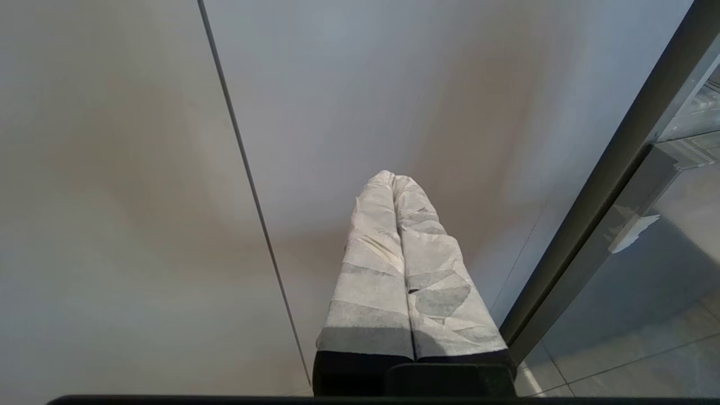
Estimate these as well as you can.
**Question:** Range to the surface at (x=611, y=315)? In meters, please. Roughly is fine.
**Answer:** 0.89 m.

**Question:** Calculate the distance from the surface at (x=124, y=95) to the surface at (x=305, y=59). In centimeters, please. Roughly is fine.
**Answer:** 16 cm.

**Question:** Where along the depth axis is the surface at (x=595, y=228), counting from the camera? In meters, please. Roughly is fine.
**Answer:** 0.68 m.

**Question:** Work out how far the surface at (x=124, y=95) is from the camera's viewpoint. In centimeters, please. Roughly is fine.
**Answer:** 32 cm.

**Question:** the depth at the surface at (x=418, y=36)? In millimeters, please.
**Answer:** 357 mm.

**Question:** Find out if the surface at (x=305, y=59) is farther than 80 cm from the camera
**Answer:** No.

